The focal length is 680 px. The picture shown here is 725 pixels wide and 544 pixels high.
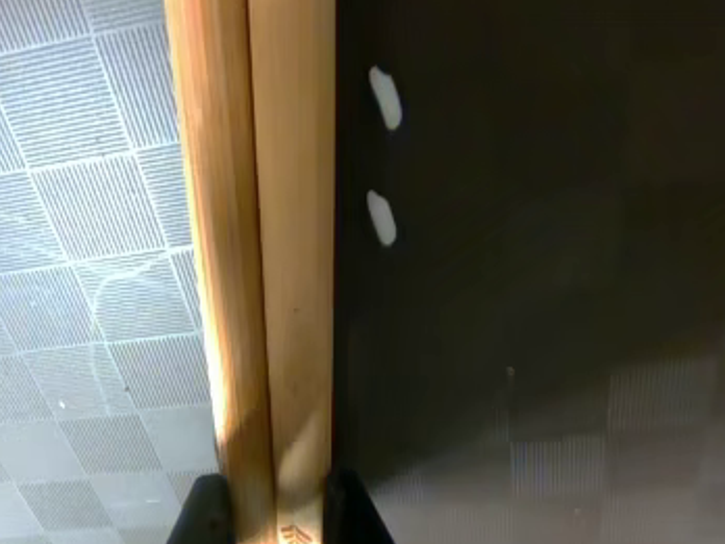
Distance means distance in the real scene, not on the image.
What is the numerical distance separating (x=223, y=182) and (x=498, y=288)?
3.4 centimetres

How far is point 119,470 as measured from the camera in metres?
0.096

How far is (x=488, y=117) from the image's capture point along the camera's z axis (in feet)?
0.228

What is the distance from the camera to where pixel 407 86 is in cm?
6.7

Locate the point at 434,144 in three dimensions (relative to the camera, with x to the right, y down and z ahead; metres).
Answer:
(0.007, -0.013, 0.071)

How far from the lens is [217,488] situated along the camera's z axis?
0.088 m

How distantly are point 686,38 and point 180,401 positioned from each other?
2.79 inches

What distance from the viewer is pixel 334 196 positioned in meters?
0.074

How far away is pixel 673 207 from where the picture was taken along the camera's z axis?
76mm

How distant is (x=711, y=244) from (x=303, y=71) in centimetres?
4.9

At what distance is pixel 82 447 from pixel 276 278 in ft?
0.146

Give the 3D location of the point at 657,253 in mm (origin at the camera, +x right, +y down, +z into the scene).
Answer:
(32, -2, 78)

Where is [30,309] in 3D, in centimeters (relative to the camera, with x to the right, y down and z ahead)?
(-4.2, 0.5, 8.1)

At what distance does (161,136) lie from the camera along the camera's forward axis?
6.9 cm

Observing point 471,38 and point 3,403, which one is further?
point 3,403

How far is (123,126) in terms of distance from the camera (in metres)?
0.068

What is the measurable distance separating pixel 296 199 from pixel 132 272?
2.4 cm

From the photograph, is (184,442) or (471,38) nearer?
(471,38)

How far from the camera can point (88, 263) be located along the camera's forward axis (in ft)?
0.253

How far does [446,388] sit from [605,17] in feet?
0.153
